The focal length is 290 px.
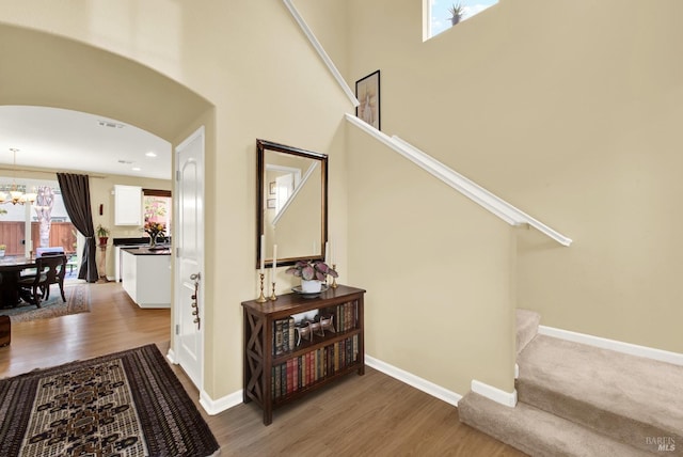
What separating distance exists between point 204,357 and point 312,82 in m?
2.49

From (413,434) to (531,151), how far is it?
8.39 ft

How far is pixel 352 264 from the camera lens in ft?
9.86

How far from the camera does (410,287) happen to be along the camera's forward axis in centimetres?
250

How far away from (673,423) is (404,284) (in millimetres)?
1652

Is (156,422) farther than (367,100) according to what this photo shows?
No

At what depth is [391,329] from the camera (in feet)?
8.70

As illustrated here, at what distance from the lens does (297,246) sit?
2615 millimetres

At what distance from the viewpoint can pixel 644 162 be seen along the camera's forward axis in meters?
2.23

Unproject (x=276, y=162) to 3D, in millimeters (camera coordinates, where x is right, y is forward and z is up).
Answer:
(-532, 2432, 541)

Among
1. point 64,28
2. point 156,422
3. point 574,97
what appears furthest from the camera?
point 574,97

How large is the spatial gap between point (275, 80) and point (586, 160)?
8.79 ft

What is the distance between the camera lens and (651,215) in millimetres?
2223

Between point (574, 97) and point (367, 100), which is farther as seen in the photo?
point (367, 100)

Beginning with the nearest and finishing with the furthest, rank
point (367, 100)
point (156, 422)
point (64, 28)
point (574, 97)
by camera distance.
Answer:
point (64, 28) < point (156, 422) < point (574, 97) < point (367, 100)

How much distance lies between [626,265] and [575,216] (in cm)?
51

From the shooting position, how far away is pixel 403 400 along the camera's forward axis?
2246mm

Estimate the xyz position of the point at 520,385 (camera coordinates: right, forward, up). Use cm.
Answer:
(121, 199, -106)

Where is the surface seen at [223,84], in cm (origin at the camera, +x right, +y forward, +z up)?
(-86, 216, 105)

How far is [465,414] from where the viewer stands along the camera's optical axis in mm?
1969

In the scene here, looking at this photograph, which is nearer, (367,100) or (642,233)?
(642,233)

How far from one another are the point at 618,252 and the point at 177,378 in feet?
12.6

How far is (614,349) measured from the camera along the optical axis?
94.2 inches
